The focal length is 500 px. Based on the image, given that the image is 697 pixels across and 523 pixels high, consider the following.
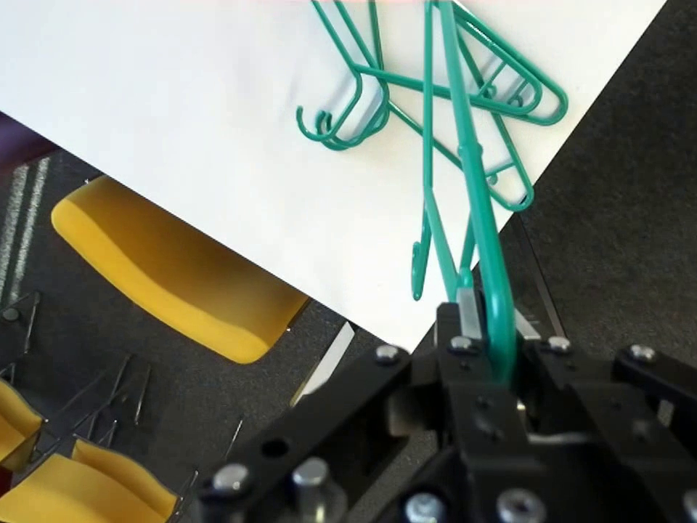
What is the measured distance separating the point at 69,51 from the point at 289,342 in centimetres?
131.7

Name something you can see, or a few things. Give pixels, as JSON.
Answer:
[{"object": "green plastic hanger", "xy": [480, 189]}]

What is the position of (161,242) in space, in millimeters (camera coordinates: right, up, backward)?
(-369, 38, -1016)

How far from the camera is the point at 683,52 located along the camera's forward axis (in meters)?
1.113

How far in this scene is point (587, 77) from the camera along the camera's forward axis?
56.1cm

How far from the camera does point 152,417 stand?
242.2cm

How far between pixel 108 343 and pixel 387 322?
1895 millimetres

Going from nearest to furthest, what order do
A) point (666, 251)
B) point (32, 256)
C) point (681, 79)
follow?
1. point (681, 79)
2. point (666, 251)
3. point (32, 256)

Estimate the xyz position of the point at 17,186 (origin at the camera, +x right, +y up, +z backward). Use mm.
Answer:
(-1308, 298, -2066)

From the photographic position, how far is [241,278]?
1036 mm

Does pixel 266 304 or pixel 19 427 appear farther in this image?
pixel 19 427

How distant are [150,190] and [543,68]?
0.634m

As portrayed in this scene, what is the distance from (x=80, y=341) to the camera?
2.364 meters

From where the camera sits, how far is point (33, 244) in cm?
219.7

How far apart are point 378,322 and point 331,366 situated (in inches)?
4.55

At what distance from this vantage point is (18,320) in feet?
7.953

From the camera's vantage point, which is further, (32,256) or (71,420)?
(71,420)

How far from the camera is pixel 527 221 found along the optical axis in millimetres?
1408
